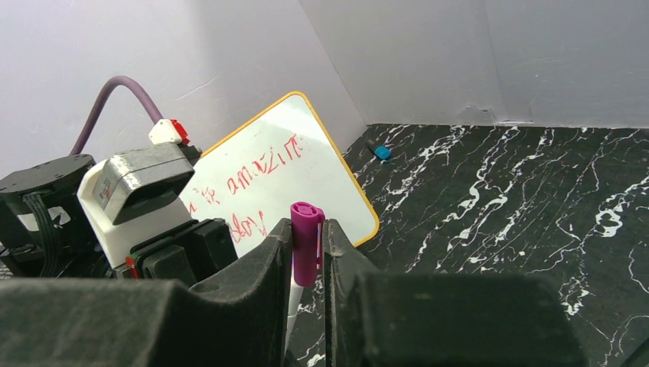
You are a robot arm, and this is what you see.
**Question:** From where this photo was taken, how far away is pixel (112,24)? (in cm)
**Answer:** Close to 57.7 centimeters.

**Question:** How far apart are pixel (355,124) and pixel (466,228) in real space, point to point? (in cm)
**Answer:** About 51.6 centimeters.

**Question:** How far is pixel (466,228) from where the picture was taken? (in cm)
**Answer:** Estimated at 47.4 centimeters.

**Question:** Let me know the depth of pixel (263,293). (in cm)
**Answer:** About 7.2 centimeters from the camera.

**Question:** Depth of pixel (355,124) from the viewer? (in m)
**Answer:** Its depth is about 0.918 meters.

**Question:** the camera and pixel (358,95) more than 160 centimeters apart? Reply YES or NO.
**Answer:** NO

